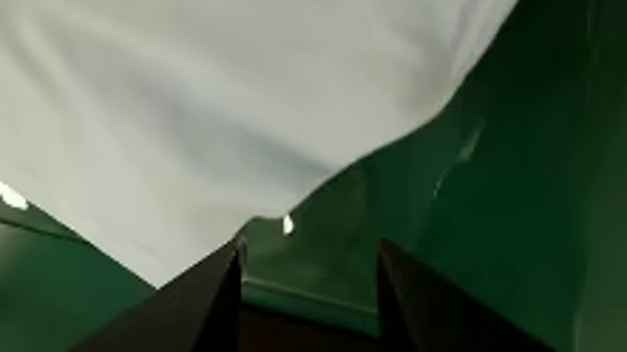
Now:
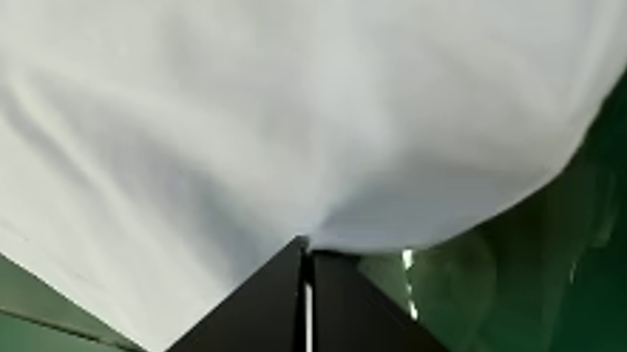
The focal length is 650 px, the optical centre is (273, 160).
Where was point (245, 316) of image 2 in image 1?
on the gripper
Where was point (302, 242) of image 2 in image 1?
on the gripper
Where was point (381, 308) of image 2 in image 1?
on the gripper
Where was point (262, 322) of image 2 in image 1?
on the gripper
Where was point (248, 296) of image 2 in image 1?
on the gripper
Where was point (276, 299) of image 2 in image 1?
on the gripper
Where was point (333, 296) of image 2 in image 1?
on the gripper
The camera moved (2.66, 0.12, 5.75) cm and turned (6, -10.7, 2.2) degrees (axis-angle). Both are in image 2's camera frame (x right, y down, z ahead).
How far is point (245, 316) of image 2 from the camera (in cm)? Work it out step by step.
Match in image 1: it moves with the camera, so can't triangulate
Depth ≈ 11.9 cm
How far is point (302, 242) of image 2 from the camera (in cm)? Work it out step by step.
Match in image 1: it moves with the camera, so can't triangulate
Depth ≈ 16.3 cm
